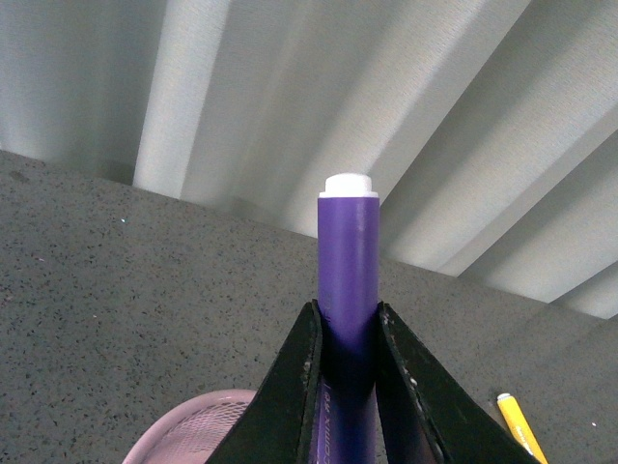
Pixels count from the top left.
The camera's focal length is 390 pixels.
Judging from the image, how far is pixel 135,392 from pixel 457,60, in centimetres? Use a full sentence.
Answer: A straight line from pixel 135,392 to pixel 457,60 would be 31.4 cm long.
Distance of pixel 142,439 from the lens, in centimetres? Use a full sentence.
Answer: Measured from the camera, pixel 142,439 is 12.9 cm away.
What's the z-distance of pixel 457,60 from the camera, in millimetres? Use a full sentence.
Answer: Pixel 457,60 appears at a camera distance of 283 mm.
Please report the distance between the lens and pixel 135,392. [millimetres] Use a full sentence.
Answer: Pixel 135,392 has a depth from the camera of 230 mm.
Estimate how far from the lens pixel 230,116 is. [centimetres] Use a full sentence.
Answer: Pixel 230,116 appears at a camera distance of 31.8 cm.
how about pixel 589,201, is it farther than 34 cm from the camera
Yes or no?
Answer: Yes.
